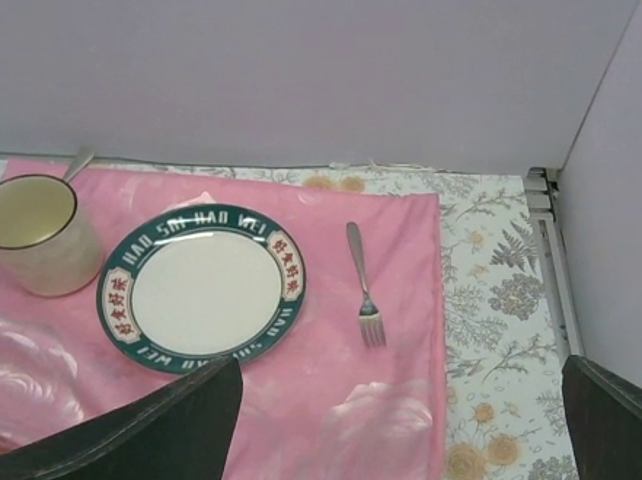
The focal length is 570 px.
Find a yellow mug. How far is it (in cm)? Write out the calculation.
Position in the image: (31, 224)
Opposite edges: (7, 179), (66, 293)
Apparent size = sqrt((66 - 7)^2 + (293 - 179)^2) = 128 px
Real size ≈ 11.6 cm
Distance = focal length * real size / apparent size = 570 * 11.6 / 128 = 51.7 cm
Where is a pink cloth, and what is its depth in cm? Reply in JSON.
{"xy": [341, 425], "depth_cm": 52.2}
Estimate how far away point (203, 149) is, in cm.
67.9
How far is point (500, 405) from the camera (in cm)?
55.4
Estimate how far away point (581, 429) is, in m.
0.132
